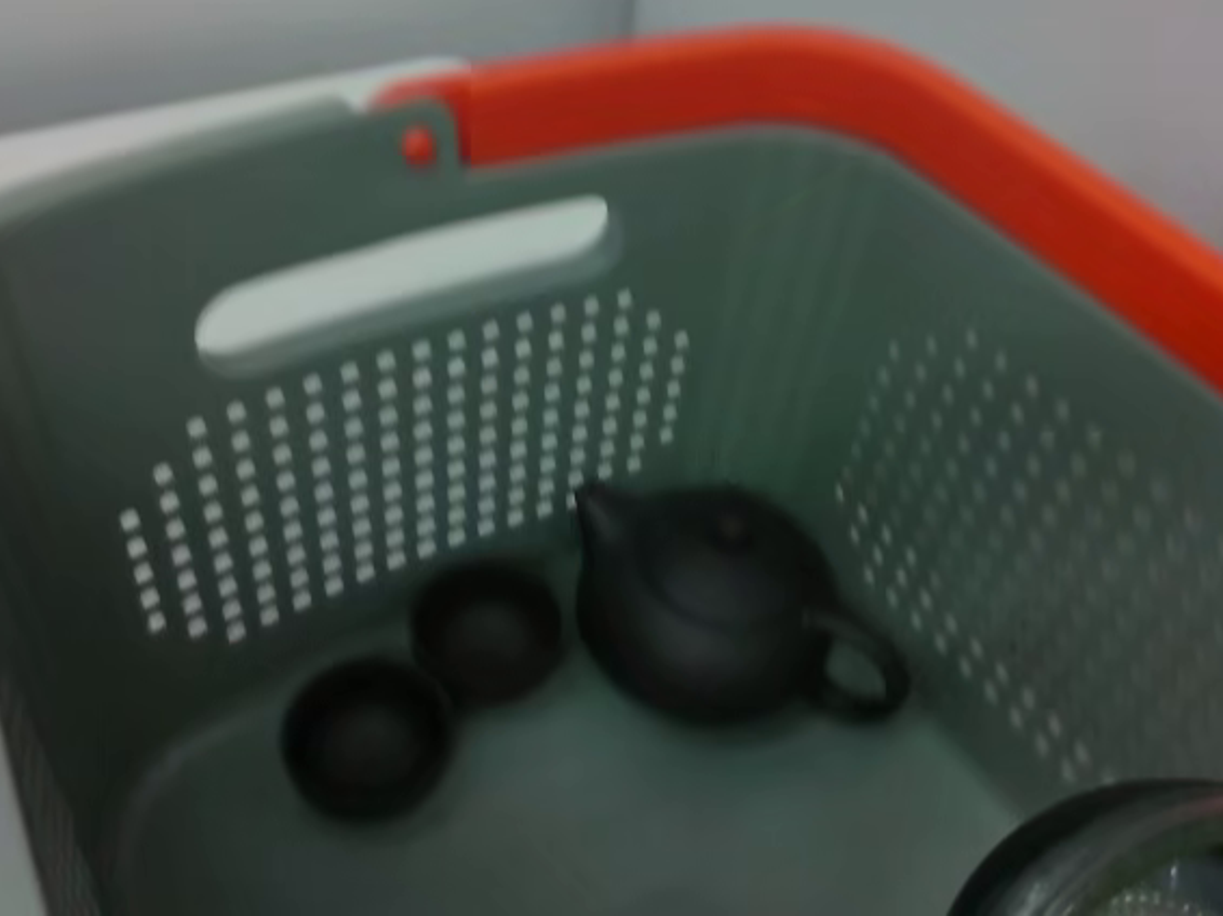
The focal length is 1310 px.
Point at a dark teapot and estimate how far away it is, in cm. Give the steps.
Position in the image: (711, 614)
Edge pixels: (743, 491), (743, 718)
Apparent size = 718 - 491 = 227 px
Actual size ~ 6.9 cm
Distance = focal length * actual size / apparent size = 1310 * 6.9 / 227 = 39.8 cm
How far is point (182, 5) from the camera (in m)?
0.619
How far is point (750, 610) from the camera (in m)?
0.383
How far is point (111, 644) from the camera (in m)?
0.334
